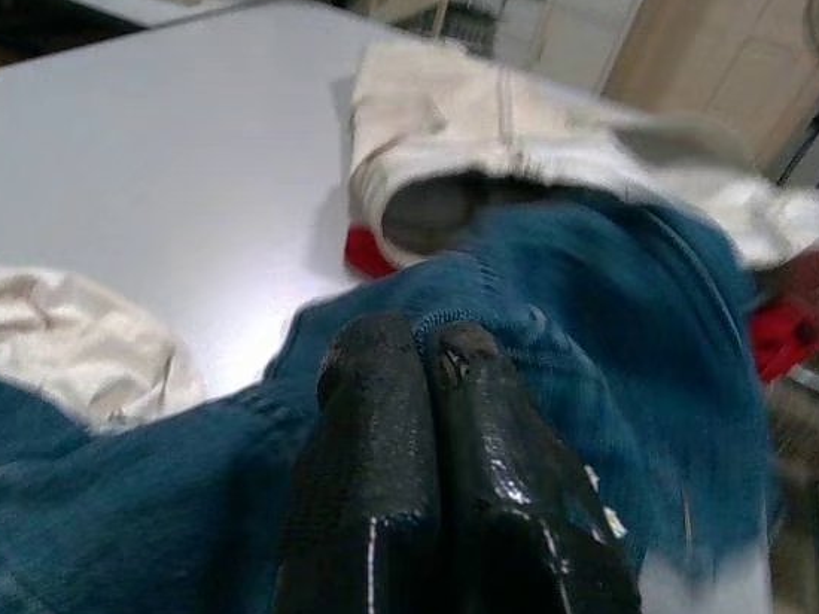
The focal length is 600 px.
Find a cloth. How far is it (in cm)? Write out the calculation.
Location: (443, 116)
Opposite edges: (353, 154), (746, 156)
Apparent size = sqrt((746 - 353)**2 + (156 - 154)**2) = 393 px
Physical size ~ 31.9 cm
Distance from the camera = focal length * physical size / apparent size = 600 * 31.9 / 393 = 48.7 cm
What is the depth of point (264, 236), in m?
0.45
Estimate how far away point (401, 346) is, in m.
0.08
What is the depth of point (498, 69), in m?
0.59
